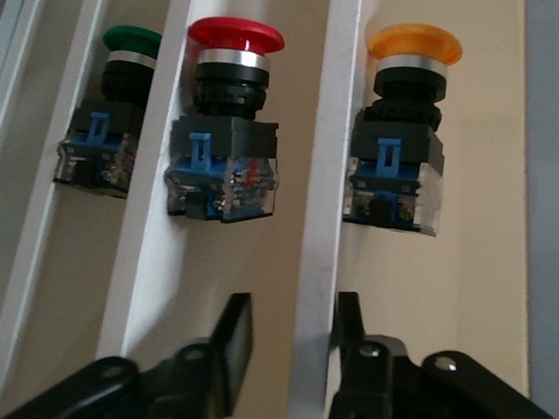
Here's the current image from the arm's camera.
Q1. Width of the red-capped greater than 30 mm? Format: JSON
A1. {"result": false}

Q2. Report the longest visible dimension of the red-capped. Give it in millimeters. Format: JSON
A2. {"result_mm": 36}

